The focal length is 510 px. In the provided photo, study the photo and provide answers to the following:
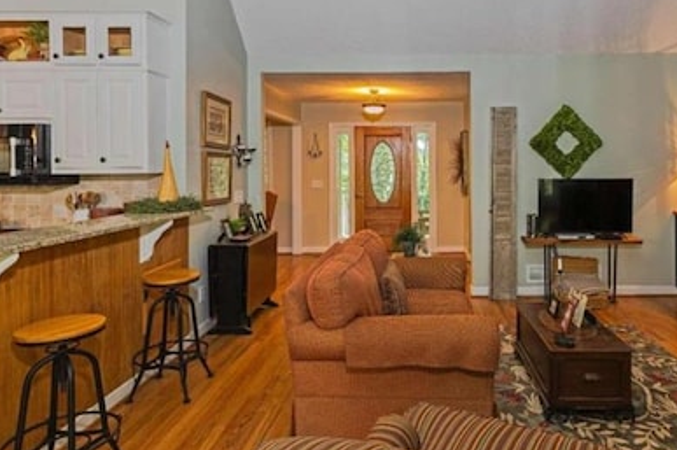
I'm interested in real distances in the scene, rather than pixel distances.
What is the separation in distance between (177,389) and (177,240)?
1.13 meters

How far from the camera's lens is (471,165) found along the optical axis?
214 inches

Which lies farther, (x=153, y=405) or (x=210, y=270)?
(x=210, y=270)

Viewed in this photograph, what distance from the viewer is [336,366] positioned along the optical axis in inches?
103

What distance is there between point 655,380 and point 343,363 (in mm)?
2169

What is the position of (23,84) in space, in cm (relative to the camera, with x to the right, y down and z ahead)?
(-234, -109, 422)

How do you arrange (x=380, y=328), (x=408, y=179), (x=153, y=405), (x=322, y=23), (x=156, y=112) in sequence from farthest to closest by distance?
(x=408, y=179), (x=322, y=23), (x=156, y=112), (x=153, y=405), (x=380, y=328)

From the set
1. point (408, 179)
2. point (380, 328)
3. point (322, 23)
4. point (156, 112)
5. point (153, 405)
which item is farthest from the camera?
point (408, 179)

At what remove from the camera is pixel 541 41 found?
4991mm

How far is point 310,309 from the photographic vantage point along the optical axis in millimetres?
2647

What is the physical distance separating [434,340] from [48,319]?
6.31 ft

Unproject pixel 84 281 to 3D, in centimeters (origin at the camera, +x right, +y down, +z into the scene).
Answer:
(-138, 29, 319)

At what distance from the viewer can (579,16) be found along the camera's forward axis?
4.62 m

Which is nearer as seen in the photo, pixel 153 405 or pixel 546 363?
pixel 546 363

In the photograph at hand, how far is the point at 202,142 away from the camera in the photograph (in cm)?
455

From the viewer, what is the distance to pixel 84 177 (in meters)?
4.52

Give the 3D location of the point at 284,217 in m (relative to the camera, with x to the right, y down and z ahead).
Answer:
(-0.82, -0.15, 8.69)

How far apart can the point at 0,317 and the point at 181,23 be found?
2527mm

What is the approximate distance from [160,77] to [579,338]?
3.55 metres

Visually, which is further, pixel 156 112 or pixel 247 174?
pixel 247 174

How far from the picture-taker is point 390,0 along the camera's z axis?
15.7 ft

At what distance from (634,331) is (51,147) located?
4.92 m

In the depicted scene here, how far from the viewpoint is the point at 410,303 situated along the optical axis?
3573 mm
